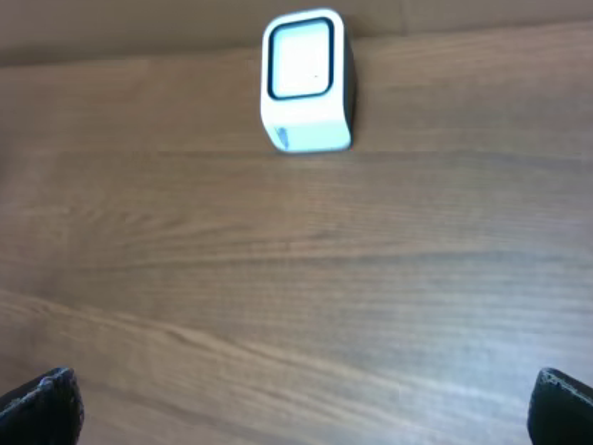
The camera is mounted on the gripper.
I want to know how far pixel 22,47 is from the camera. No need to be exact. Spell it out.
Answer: eight hundred fourteen millimetres
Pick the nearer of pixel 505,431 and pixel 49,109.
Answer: pixel 505,431
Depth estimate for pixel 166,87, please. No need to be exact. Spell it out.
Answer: six hundred fifty-two millimetres
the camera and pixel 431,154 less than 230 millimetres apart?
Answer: nope
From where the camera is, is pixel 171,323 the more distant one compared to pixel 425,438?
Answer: yep
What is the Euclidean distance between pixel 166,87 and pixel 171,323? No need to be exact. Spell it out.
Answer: three hundred forty-two millimetres
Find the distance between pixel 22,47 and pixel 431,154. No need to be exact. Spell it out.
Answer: seven hundred fifty-one millimetres
